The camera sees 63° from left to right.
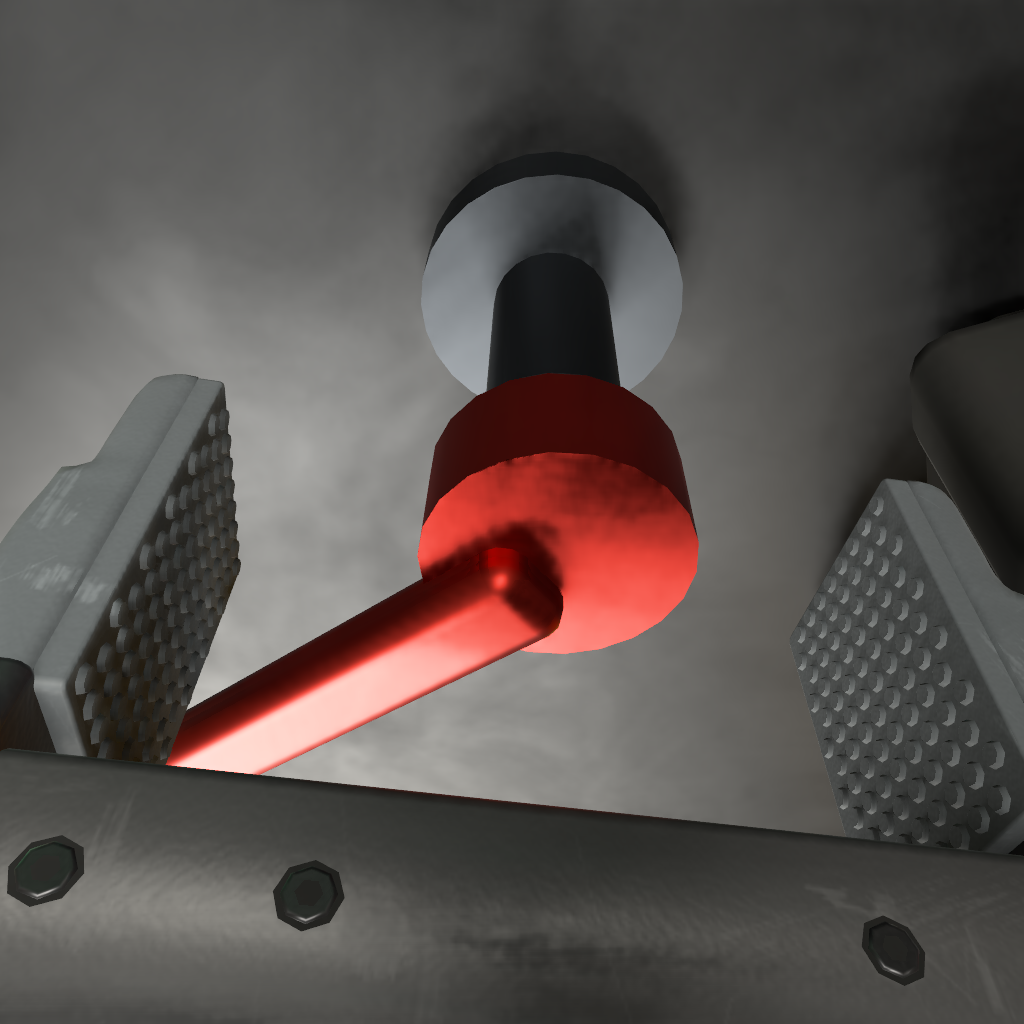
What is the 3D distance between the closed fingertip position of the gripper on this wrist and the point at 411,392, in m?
0.069

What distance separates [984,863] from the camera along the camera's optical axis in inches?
2.71

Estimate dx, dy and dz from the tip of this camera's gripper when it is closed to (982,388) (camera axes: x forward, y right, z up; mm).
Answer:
(1, 70, 22)

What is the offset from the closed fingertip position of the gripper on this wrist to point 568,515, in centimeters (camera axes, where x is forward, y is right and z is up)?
(-2.9, 0.2, 0.2)

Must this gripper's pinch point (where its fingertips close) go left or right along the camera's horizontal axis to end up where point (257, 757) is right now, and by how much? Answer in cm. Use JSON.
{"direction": "left", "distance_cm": 4.4}

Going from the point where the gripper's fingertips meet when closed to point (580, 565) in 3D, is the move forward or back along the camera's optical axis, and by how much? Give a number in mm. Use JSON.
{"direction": "back", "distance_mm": 24}

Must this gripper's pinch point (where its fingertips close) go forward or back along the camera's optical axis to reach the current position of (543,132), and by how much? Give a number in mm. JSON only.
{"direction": "forward", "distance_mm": 19}

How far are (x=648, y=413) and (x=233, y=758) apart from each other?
81 millimetres

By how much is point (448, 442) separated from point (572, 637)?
3.2 centimetres

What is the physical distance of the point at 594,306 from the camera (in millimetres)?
143

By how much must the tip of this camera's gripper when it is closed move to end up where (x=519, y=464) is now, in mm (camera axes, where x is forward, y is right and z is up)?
(-34, -4, 8)

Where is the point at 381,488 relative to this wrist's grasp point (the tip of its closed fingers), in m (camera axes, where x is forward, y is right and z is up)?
(0.075, -0.037, 0.008)

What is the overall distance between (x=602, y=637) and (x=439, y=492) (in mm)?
33

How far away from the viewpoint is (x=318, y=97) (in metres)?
0.148

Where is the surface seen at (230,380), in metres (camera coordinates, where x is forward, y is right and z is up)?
(0.187, -0.063, 0.029)

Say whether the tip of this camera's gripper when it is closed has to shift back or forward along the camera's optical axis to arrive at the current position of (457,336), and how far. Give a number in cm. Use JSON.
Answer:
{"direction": "forward", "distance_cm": 3.4}

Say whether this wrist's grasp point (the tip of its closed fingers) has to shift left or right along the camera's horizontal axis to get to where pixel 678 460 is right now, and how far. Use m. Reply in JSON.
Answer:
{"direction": "right", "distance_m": 0.017}

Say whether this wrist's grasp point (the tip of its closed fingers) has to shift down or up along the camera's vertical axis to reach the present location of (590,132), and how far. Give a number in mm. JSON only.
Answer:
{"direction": "up", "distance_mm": 71}

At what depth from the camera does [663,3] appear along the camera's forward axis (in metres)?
0.137

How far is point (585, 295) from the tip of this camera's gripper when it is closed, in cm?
4.2
